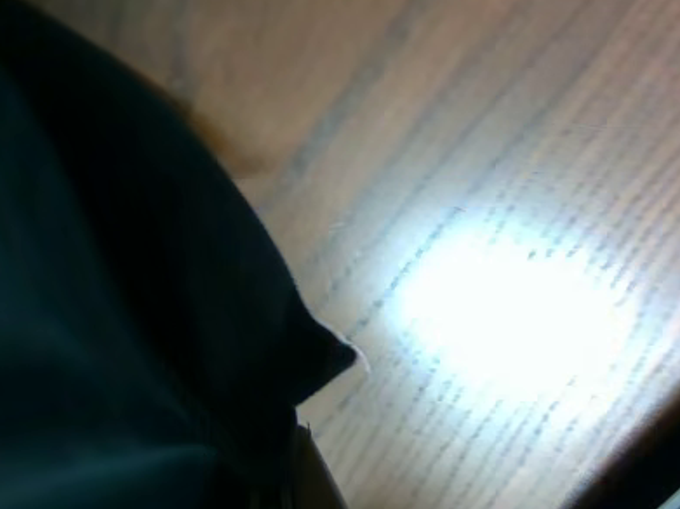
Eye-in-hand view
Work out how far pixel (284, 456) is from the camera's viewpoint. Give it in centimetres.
around 8.1 cm

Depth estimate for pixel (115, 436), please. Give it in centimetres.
around 19.7 cm

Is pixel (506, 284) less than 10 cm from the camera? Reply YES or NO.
NO

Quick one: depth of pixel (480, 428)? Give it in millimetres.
around 219 mm

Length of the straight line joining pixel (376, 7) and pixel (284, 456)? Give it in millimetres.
around 130 mm

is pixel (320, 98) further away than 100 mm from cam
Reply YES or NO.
YES

